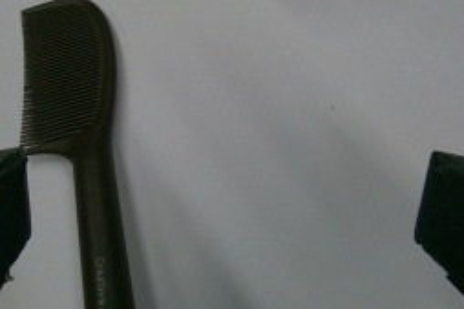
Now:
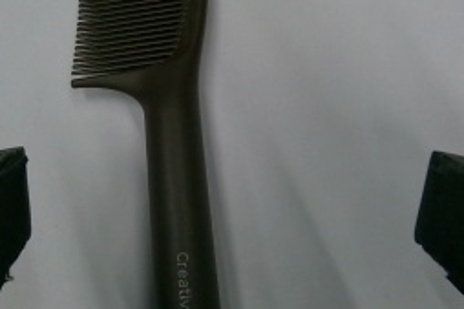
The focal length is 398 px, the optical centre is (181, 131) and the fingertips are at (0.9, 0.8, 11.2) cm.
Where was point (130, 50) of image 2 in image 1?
[61, 124]
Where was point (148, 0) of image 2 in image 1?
[73, 88]
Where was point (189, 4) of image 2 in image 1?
[102, 87]
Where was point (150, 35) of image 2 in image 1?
[75, 112]
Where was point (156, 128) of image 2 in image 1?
[80, 175]
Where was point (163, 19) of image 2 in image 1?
[84, 99]
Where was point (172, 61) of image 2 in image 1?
[92, 127]
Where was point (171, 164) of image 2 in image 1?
[91, 198]
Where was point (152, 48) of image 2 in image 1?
[77, 121]
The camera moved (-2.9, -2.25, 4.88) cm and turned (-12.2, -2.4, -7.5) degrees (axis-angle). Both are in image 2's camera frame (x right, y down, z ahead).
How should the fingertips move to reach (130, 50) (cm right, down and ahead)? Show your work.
In image 1: (61, 124)
Lens distortion: small
With the camera's turn undone = (61, 124) rotated by (12.2, 2.4, 7.5) degrees = (83, 23)
Parallax in x = 83 - 130 = -47 px
Pixels from centre = 83 - 181 = -98 px
Depth = (focal length * move right - pixels from centre * move ahead) / parallax = (398 * (-2.9) - (-98) * 4.88) / (-47) = (-1154.2 - (-478.24)) / (-47) = -675.96 / (-47) = 14.4 cm
Right of the camera = (x - centre x) * depth / focal length = (130 - 181) * 14.4 / 398 = -1.8 cm
Down from the camera = (y - centre y) * depth / focal length = (50 - 131) * 14.4 / 398 = -2.9 cm
From the fingertips = (right, down, depth) - fingertips = (-1.8, -2.9, 14.4) - (0.9, 0.8, 11.2) = (-2.7, -3.7, 3.2) cm
Between the fingers? no
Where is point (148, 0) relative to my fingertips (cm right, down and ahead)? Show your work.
In image 1: (73, 88)
Lens distortion: small
With the camera's turn undone = (73, 88) rotated by (12.2, 2.4, 7.5) degrees = (98, -14)
Parallax in x = 98 - 148 = -50 px
Pixels from centre = 98 - 181 = -83 px
Depth = (focal length * move right - pixels from centre * move ahead) / parallax = (398 * (-2.9) - (-83) * 4.88) / (-50) = (-1154.2 - (-405.04)) / (-50) = -749.16 / (-50) = 15.0 cm
Right of the camera = (x - centre x) * depth / focal length = (148 - 181) * 15.0 / 398 = -1.2 cm
Down from the camera = (y - centre y) * depth / focal length = (0 - 131) * 15.0 / 398 = -4.9 cm
From the fingertips = (right, down, depth) - fingertips = (-1.2, -4.9, 15.0) - (0.9, 0.8, 11.2) = (-2.1, -5.7, 3.8) cm
Between the fingers? no
